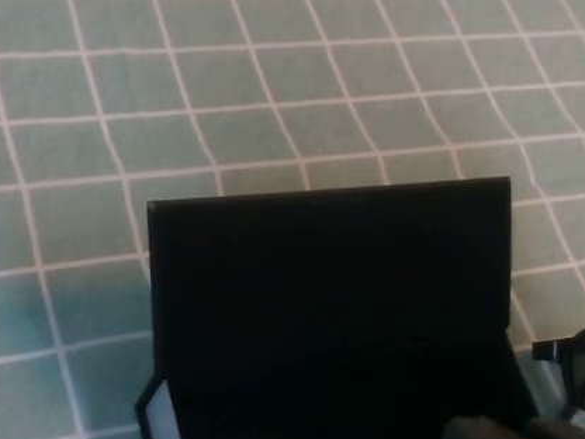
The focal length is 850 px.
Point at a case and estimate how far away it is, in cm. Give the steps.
Location: (333, 360)
Endpoints: (147, 384), (509, 342)
Apparent size = √((509 − 147)² + (384 − 342)²) = 364 px
Actual size ≈ 15.8 cm
Distance = focal length × actual size ÷ apparent size = 850 × 15.8 ÷ 364 = 36.9 cm
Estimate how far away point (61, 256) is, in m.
0.391
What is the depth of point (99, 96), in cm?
44.1
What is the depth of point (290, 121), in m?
0.461
